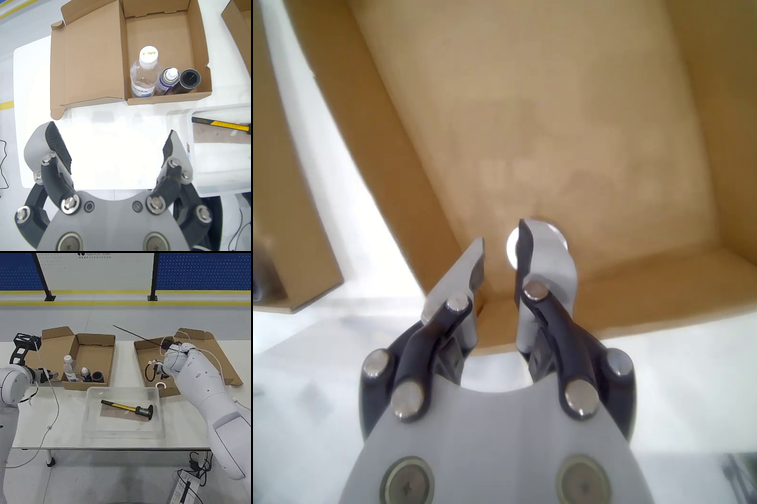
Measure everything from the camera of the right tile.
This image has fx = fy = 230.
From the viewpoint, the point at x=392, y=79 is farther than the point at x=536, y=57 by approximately 3 cm.
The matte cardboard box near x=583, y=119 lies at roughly 15 cm from the camera.
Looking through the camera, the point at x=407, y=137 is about 18 cm away.
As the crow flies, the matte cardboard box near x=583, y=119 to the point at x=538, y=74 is 4 cm.
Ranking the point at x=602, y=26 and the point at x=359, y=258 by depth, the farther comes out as the point at x=359, y=258.
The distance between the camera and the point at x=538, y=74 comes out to 15 cm.
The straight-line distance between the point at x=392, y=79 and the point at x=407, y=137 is 5 cm.
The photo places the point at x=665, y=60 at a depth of 13 cm.
